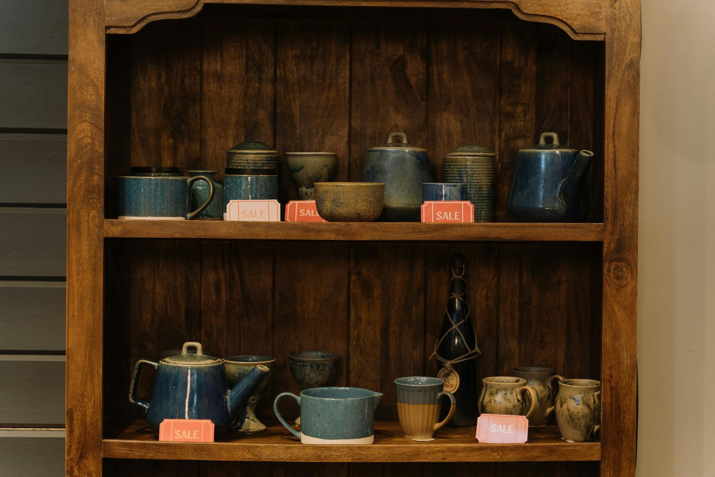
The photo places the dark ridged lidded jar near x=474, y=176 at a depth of 6.0 feet.
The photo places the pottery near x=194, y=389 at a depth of 5.6 feet.
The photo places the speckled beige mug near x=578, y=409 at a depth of 5.7 feet.
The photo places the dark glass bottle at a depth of 6.1 feet.
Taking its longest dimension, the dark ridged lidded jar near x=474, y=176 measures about 0.4 feet.
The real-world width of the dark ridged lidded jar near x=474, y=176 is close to 0.3 feet.
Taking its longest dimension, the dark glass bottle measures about 1.0 feet.
